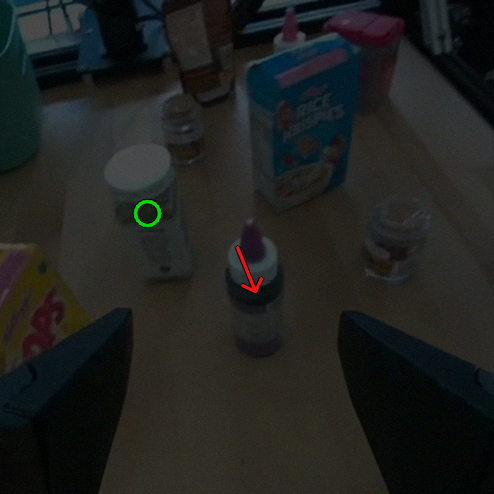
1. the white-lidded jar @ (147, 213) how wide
I'd say 4.6 centimeters.
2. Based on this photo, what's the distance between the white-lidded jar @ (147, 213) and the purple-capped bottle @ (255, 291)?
I get 9.6 centimeters.
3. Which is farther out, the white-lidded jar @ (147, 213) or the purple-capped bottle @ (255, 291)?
The white-lidded jar is deeper.
